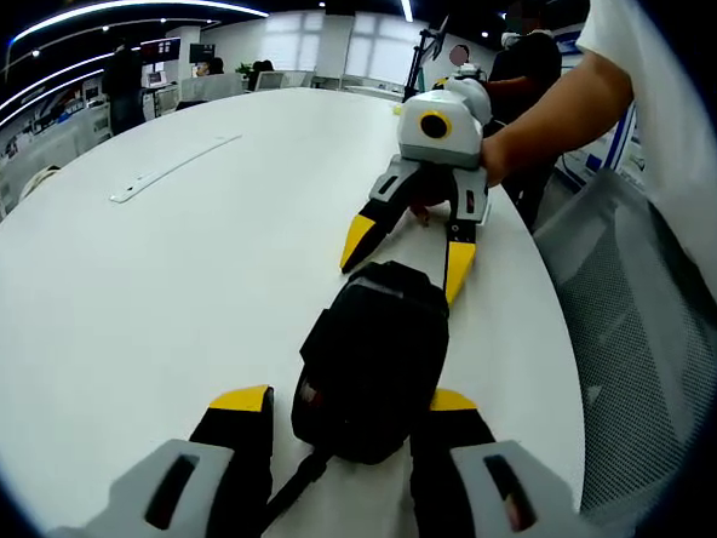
Q: The spot at pixel (498, 326): less than 100 mm from camera? (yes/no)
A: no
Q: How much distance separates the camera from the spot at pixel (282, 326) in millimetres?
A: 161 mm
Q: how far between the spot at pixel (350, 290) and the spot at pixel (551, 349)
In millimetres, please.
A: 227 mm
Q: camera to the spot at pixel (551, 349) distance pls
In millimetres, please.
A: 185 mm
Q: Compared to the spot at pixel (350, 290), how much farther from the lens is the spot at pixel (175, 275) in millimetres?
A: 90 mm
Q: Is the spot at pixel (202, 133) more than 700 mm from where the picture was taken? (yes/no)
A: no
Q: From where this photo was taken, how far away is the spot at pixel (441, 384) in millimetres?
A: 150 mm
